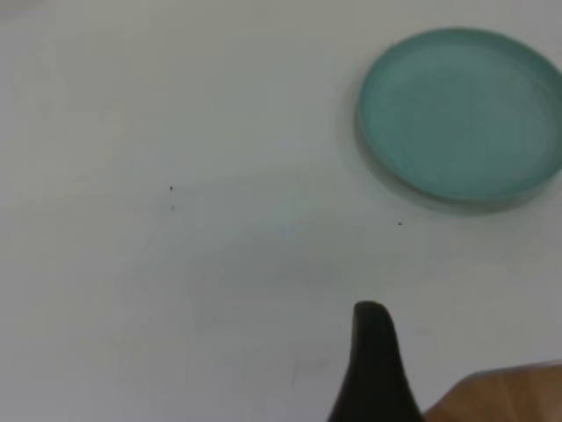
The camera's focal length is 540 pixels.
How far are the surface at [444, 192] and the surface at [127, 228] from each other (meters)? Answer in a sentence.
The actual distance between the surface at [444, 192] and the surface at [127, 228] is close to 0.289 m.

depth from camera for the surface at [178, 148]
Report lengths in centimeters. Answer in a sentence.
The surface at [178, 148] appears at a camera distance of 53.0 cm.

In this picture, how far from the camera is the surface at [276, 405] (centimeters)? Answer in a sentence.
Relative to the camera, the surface at [276, 405] sits at a depth of 41.9 cm.

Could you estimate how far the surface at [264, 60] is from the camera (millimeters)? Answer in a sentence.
The surface at [264, 60] appears at a camera distance of 572 mm.

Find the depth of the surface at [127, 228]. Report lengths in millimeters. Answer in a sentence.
The surface at [127, 228] appears at a camera distance of 494 mm.

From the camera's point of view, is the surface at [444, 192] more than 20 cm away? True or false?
True.

